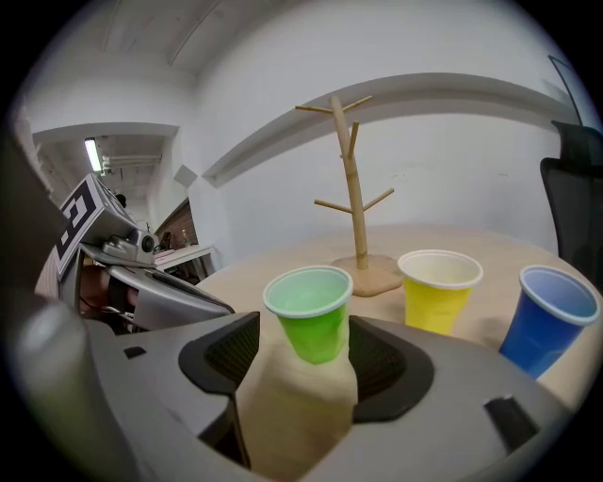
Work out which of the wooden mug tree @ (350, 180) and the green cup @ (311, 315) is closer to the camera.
green cup
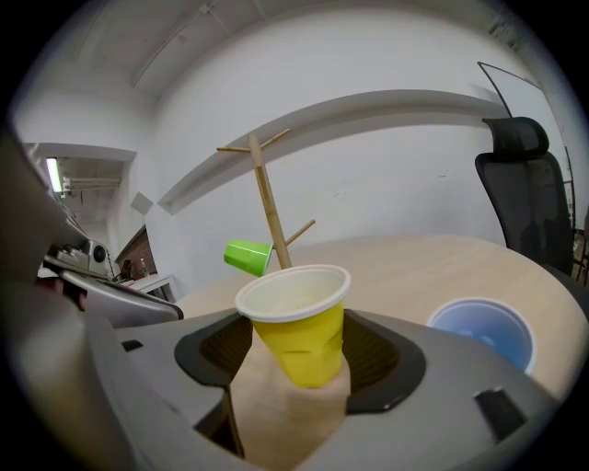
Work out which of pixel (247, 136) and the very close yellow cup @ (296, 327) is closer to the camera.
very close yellow cup @ (296, 327)
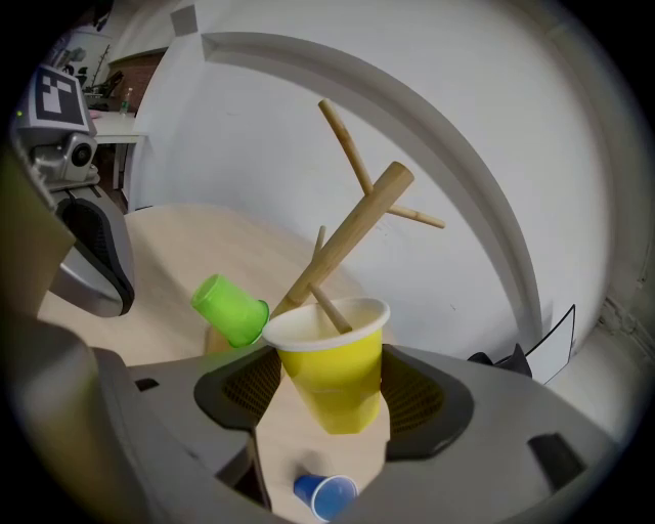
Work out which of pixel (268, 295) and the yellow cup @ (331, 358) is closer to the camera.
yellow cup @ (331, 358)
